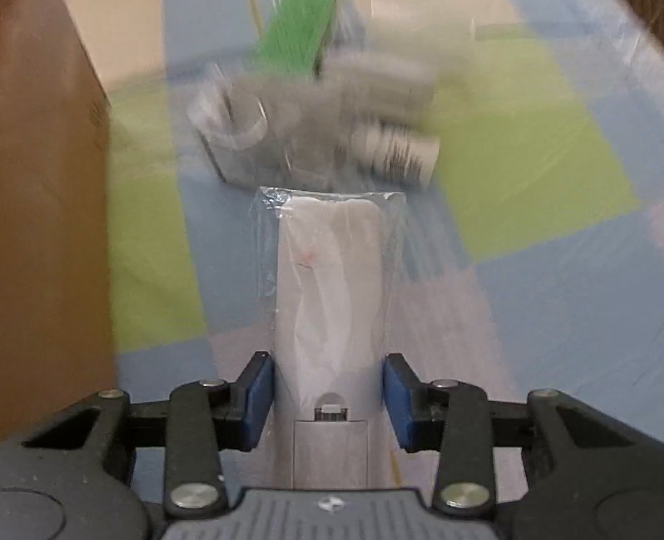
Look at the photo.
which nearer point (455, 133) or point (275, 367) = point (275, 367)
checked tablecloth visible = yes
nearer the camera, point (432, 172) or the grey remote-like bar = grey remote-like bar
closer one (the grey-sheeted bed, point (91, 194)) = not in this picture
